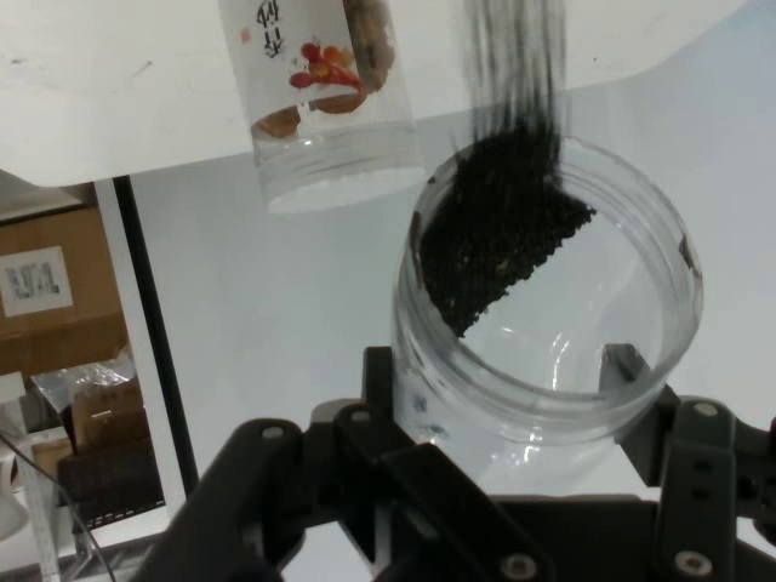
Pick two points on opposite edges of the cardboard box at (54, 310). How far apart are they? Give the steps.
True span ≈ 24.3 cm
Edges: (35, 220), (66, 367)
Apparent span = sqrt((66 - 35)^2 + (367 - 220)^2) = 150 px
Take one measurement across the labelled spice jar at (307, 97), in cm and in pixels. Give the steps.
True span ≈ 6.1 cm
Edges: (245, 111), (403, 76)
Apparent span = sqrt((403 - 245)^2 + (111 - 76)^2) = 162 px
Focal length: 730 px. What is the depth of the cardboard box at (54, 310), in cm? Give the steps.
Depth = focal length * true span / apparent span = 730 * 24.3 / 150 = 118.3 cm
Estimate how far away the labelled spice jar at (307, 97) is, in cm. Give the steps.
Depth = focal length * true span / apparent span = 730 * 6.1 / 162 = 27.5 cm
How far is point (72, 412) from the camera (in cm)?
171.3
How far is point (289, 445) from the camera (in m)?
0.135
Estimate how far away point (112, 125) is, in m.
0.528
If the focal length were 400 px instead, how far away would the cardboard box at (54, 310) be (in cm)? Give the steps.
Depth = focal length * true span / apparent span = 400 * 24.3 / 150 = 64.8 cm
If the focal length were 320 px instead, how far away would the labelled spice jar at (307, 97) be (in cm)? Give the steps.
Depth = focal length * true span / apparent span = 320 * 6.1 / 162 = 12.0 cm
